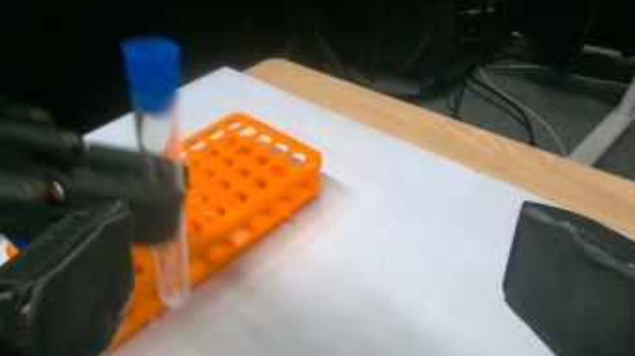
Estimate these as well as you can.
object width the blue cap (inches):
0.6
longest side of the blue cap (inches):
0.9
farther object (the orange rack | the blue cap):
orange rack
